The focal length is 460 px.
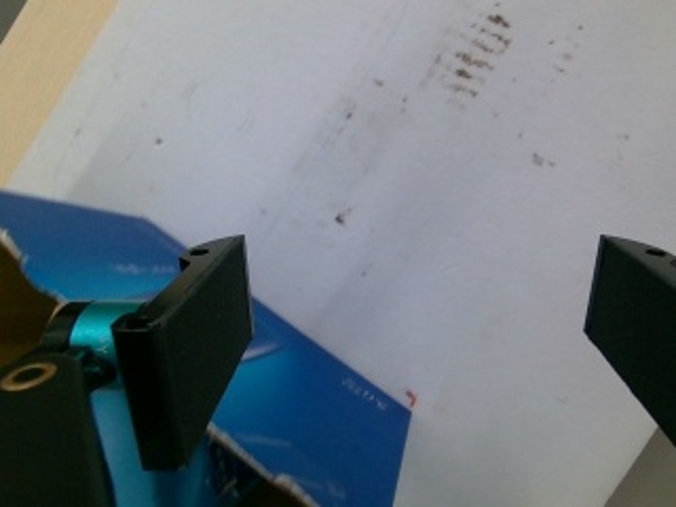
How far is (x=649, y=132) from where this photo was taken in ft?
0.96

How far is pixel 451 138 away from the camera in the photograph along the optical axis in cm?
31.7

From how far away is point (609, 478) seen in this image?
28.8cm

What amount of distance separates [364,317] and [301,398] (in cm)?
11.2

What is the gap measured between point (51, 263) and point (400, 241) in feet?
0.67

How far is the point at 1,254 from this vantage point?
266 mm

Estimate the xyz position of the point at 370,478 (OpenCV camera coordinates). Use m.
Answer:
(0.013, 0.089, 0.181)

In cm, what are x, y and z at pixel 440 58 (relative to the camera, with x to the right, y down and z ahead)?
(7.4, -14.0, 32.1)

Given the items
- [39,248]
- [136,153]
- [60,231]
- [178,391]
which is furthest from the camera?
[136,153]

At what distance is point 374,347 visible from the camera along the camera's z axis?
322 millimetres

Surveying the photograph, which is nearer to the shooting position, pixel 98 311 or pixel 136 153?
pixel 98 311

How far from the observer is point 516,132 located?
12.16 inches

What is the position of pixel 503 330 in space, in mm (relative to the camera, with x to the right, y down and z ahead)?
(114, 53, 305)

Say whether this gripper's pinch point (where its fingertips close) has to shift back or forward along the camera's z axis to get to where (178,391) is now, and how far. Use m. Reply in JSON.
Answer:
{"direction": "back", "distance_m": 0.034}

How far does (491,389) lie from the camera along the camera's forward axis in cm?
30.5

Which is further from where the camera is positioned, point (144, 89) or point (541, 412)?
point (144, 89)

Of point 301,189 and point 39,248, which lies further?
point 301,189

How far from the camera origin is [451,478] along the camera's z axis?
308mm

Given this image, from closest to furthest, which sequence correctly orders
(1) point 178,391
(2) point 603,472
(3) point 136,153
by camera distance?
(1) point 178,391
(2) point 603,472
(3) point 136,153

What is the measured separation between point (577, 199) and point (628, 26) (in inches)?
4.95

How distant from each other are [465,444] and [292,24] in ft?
1.08

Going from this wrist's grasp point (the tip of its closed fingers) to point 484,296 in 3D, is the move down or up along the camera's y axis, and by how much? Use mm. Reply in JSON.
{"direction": "down", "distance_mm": 24}

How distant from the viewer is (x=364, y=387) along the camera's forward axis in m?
0.30

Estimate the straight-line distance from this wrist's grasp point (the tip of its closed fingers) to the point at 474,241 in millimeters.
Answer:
214

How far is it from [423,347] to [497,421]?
0.07 metres

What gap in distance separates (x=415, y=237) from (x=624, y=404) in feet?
0.59

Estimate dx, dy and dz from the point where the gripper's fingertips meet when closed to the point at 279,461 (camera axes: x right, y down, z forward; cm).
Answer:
(-4.0, 6.4, 4.5)
